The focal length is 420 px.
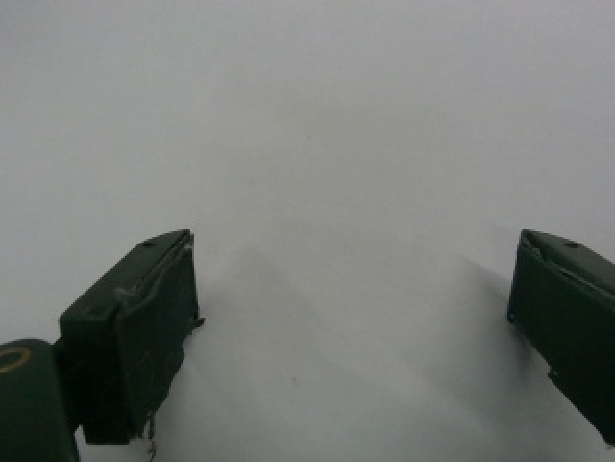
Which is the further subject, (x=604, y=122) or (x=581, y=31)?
(x=581, y=31)

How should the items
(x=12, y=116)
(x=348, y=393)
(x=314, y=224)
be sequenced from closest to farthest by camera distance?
(x=348, y=393) → (x=314, y=224) → (x=12, y=116)

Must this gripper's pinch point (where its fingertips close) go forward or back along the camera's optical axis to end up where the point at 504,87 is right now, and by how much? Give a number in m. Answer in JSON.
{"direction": "forward", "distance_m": 0.029}

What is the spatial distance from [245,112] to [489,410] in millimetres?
110

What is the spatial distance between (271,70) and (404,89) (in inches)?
1.83

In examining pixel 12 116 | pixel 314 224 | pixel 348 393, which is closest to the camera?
pixel 348 393

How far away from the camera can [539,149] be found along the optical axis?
12.9 cm

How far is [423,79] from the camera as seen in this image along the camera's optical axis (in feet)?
0.473

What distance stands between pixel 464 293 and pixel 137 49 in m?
0.139

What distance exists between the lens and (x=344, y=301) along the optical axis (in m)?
0.107

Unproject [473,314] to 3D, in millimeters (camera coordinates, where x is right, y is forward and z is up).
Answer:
(42, 105, -21)

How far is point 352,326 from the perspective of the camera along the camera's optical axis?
0.104 meters

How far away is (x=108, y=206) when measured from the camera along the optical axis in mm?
122

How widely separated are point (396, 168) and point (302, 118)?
0.115ft

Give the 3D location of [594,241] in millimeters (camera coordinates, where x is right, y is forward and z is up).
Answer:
(80, 114, -3)

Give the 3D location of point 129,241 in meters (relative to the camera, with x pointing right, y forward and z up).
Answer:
(-0.049, 0.116, -0.003)

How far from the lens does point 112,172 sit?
0.127 meters

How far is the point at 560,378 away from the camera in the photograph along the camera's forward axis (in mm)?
75

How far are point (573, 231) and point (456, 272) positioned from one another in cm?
3.7

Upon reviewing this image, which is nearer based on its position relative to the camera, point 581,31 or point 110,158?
point 110,158

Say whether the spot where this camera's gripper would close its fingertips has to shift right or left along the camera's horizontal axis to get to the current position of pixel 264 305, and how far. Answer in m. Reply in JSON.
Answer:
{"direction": "left", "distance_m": 0.023}

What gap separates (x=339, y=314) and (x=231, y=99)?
0.081 meters

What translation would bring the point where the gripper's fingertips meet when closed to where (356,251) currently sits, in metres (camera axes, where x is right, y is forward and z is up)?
(0.002, 0.001, 0.001)

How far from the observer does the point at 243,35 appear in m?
0.156

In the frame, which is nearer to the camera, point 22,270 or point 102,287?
point 102,287

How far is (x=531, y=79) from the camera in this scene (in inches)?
5.63

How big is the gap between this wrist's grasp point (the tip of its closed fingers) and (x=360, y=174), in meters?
0.027
